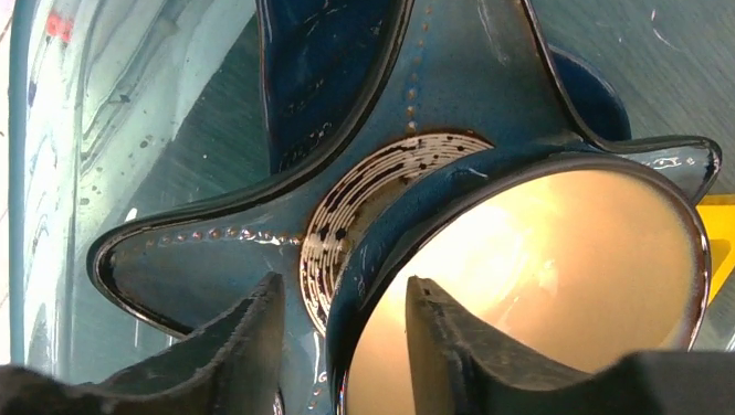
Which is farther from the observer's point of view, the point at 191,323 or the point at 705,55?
the point at 705,55

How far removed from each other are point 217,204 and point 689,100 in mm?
230

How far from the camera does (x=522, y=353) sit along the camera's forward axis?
3.32 inches

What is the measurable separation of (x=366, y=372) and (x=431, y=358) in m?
0.041

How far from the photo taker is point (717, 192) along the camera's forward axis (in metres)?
0.262

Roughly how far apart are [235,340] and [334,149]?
67mm

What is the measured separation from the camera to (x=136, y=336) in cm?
22.3

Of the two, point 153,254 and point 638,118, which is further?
point 638,118

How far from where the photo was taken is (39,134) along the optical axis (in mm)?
109

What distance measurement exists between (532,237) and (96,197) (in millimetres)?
175

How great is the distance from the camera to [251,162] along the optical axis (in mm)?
205

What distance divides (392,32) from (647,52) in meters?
0.152

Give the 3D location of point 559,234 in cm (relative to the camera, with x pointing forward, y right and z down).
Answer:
(15.3, 6.2, 0.9)

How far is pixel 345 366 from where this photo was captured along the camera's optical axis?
0.124 meters

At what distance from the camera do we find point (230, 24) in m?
0.182

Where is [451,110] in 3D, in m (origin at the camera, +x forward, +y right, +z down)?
(0.174, 0.030, -0.035)

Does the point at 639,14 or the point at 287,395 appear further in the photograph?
the point at 639,14

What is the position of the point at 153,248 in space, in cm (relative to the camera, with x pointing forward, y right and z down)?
(13.3, -6.0, 1.2)

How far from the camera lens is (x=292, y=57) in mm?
163

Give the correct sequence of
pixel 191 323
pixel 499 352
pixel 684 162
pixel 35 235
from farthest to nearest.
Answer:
pixel 684 162 > pixel 191 323 > pixel 35 235 > pixel 499 352

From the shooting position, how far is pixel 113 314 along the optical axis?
0.216 metres

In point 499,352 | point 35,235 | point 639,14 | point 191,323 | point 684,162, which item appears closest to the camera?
point 499,352

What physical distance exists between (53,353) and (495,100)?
15.9 cm
